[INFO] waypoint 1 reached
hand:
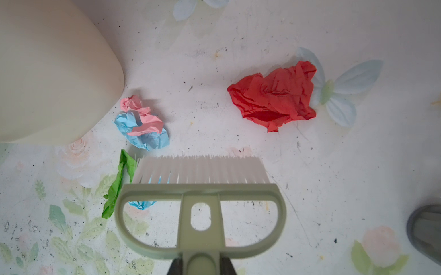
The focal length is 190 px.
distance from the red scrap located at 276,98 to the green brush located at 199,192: 19.0 cm
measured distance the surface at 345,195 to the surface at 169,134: 25.4 cm
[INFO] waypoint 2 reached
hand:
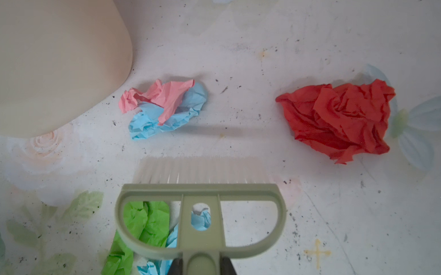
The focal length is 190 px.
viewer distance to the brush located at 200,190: 10.2 cm
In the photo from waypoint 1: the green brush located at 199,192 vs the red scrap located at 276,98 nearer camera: the green brush
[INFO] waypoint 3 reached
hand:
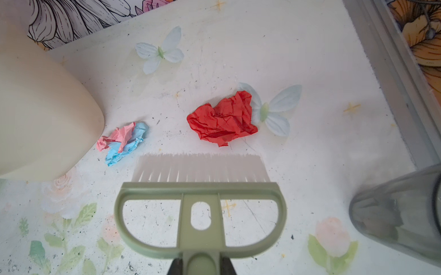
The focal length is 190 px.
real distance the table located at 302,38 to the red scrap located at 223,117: 19.4 cm
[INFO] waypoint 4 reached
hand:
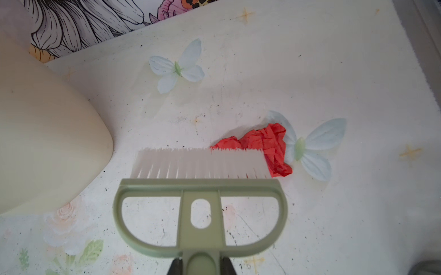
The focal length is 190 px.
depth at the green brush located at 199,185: 10.4 cm
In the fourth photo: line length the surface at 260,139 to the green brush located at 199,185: 18.0 cm
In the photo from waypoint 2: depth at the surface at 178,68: 23.4 cm
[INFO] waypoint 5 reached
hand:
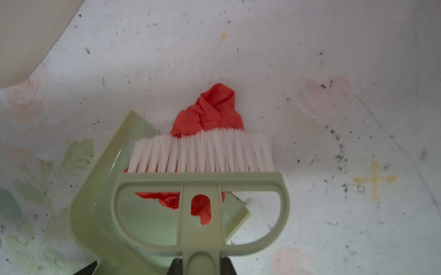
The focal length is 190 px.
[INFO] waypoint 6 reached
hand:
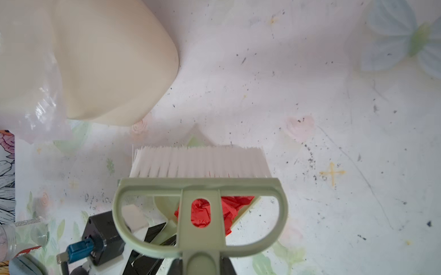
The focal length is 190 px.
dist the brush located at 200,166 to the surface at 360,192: 21.4 cm
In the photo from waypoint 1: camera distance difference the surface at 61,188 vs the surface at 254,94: 4.9 cm
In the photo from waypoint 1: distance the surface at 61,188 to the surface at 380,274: 48.9 cm
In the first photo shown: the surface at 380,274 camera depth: 23.8 cm
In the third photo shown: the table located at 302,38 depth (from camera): 36.1 cm
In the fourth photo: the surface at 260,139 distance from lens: 27.1 cm
